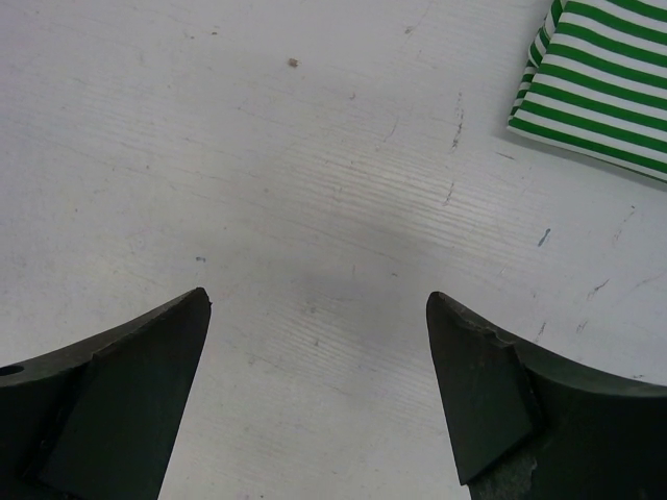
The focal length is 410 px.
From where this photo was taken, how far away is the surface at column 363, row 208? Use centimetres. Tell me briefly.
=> About 25.9 cm from the camera.
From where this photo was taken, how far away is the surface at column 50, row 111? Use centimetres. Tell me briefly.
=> About 27.9 cm from the camera.
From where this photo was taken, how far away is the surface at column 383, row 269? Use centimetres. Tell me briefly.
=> About 26.1 cm from the camera.
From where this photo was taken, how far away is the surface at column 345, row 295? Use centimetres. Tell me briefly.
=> About 26.5 cm from the camera.
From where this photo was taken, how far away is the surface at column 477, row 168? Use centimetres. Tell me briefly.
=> About 24.8 cm from the camera.
